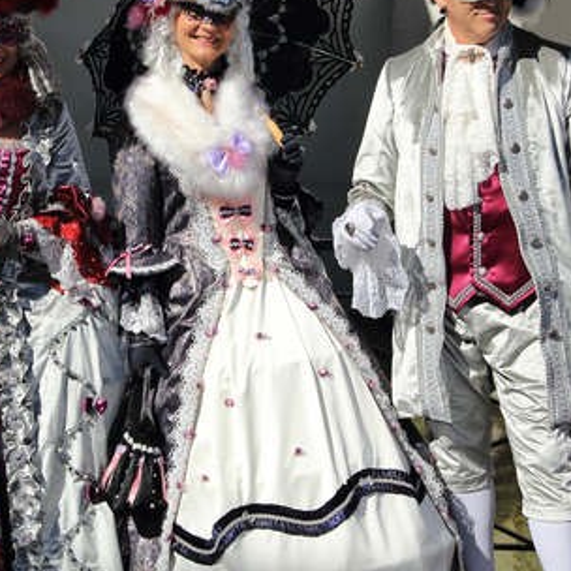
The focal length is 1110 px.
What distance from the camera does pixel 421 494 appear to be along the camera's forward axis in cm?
297

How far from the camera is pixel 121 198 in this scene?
302cm

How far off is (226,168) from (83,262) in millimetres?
466

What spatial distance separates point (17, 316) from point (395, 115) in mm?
1169

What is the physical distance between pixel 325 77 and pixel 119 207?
849mm

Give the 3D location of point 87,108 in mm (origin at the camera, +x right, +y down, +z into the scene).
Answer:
(-1520, -1360, 8410)

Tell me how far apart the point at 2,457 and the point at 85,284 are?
0.50 metres

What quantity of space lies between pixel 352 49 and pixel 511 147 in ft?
2.46

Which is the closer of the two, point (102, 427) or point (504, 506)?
point (102, 427)

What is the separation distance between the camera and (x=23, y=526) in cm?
289

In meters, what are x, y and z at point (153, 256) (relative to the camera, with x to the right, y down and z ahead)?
(-0.36, -0.08, 2.99)

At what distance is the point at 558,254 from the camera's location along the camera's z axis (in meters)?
2.94

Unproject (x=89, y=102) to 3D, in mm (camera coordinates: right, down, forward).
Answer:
(-1501, -1399, 8384)

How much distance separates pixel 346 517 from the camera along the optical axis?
2809 millimetres

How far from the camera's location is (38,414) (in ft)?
9.60

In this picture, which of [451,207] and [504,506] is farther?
[504,506]

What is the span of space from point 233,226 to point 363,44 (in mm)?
6045

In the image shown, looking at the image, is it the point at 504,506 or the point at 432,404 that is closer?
the point at 432,404

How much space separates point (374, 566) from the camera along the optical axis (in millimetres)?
2792

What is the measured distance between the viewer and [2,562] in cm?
292

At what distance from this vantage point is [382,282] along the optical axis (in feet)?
9.74
